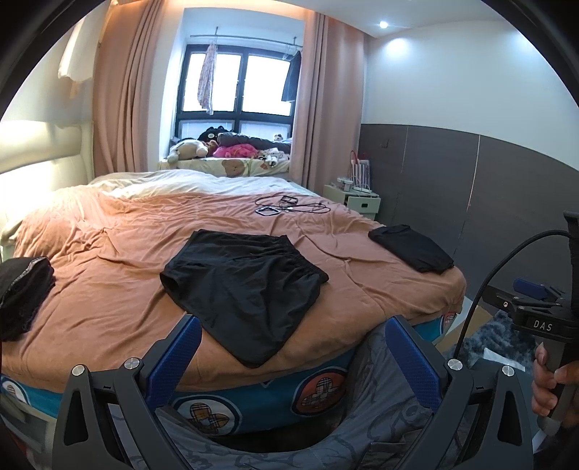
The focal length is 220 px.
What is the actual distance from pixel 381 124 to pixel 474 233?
132.9 cm

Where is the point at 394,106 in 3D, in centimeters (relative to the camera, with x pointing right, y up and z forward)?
(96.2, 134.0, 158.3)

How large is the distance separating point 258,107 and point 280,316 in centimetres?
281.1

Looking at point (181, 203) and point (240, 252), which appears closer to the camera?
point (240, 252)

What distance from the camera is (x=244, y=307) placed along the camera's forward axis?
40.1 cm

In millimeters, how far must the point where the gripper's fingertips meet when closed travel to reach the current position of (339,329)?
305

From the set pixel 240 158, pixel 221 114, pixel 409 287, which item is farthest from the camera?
pixel 221 114

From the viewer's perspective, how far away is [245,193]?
1.293 metres

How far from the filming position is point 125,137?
125.7 centimetres

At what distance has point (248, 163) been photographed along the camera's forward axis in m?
1.858

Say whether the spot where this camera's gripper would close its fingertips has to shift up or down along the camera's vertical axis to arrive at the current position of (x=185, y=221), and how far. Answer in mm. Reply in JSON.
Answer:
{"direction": "up", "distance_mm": 152}

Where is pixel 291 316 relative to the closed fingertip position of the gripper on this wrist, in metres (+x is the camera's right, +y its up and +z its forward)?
(0.002, -0.084, 0.258)

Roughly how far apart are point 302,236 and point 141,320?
583 millimetres

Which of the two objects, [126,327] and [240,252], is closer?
[126,327]

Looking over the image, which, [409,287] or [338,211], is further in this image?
[338,211]

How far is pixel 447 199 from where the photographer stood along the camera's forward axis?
1.324 m

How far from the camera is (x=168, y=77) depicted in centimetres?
124.2

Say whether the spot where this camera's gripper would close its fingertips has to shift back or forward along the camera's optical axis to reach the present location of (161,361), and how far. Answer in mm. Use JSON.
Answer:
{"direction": "back", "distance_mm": 58}

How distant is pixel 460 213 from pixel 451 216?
0.278 ft

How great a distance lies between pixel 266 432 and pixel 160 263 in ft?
1.788

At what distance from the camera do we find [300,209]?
1.041 m

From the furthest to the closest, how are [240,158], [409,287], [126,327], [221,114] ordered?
[221,114] → [240,158] → [409,287] → [126,327]

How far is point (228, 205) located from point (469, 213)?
1557 millimetres

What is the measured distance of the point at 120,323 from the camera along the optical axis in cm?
31.3

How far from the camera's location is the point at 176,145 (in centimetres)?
157.3

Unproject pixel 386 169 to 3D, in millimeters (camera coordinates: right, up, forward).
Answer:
(896, 761, 1852)

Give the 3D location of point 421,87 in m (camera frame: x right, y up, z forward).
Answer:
(1.106, 1.387, 1.250)
